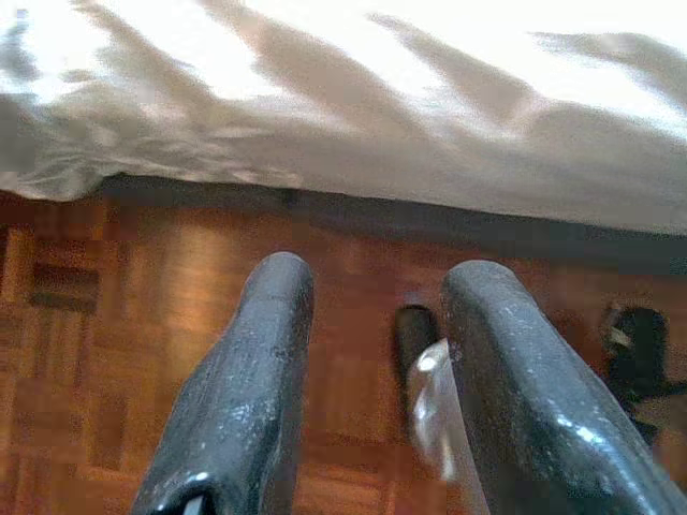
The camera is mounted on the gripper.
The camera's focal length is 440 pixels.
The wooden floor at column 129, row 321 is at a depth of 0.727 meters.
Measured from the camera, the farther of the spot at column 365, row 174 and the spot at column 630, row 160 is the spot at column 365, row 174.
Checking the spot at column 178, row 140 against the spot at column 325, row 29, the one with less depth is the spot at column 325, row 29.
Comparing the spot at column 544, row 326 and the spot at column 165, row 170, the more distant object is the spot at column 165, row 170.
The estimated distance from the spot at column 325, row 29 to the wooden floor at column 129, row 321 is 0.640 meters.
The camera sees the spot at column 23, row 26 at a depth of 0.288 meters.
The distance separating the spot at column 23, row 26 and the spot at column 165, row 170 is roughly 0.132 meters.
